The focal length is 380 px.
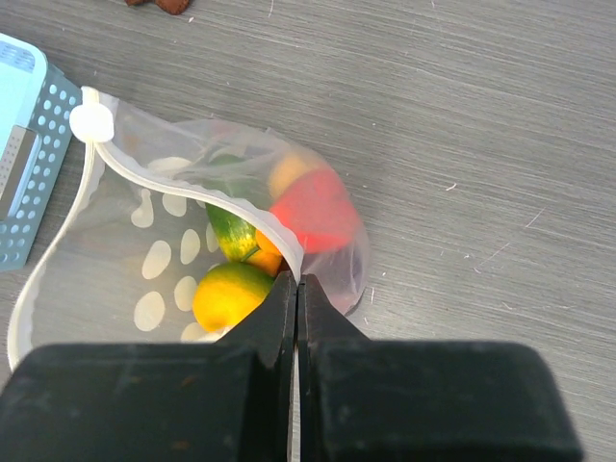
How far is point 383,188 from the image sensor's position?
38.6cm

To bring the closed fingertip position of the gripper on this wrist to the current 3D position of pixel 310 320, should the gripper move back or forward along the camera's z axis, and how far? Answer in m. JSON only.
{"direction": "back", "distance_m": 0.054}

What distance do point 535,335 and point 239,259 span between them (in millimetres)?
318

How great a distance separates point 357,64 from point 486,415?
1.326ft

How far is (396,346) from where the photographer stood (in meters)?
0.035

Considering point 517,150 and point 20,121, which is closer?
point 20,121

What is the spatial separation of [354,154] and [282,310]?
307mm

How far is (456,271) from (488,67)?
21.2cm

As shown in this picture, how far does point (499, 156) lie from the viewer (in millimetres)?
386

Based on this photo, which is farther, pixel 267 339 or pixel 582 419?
pixel 582 419

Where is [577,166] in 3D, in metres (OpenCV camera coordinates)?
(0.283, -0.072, 0.386)

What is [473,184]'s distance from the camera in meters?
0.386

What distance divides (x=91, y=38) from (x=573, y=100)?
0.500 metres

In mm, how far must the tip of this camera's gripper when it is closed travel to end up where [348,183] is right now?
252

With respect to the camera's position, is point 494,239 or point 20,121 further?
point 494,239

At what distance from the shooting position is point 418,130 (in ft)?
1.266

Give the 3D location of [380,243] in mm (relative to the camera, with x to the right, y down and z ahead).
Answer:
(79, 9, 386)

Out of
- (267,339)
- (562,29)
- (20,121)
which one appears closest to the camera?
(267,339)

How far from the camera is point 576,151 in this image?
38.6 centimetres

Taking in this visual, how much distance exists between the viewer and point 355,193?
1.267 feet

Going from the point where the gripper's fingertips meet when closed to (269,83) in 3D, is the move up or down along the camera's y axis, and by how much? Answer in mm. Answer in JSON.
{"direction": "up", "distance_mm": 174}

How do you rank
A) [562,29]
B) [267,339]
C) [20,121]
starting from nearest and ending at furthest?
1. [267,339]
2. [20,121]
3. [562,29]

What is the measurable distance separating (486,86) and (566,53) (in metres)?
0.089

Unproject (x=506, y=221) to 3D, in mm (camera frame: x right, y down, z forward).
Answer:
(210, -14, 386)

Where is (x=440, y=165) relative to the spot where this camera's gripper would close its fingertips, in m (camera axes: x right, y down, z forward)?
(0.143, -0.090, 0.237)

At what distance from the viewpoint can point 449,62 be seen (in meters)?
0.385

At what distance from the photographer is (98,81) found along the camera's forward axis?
385 millimetres
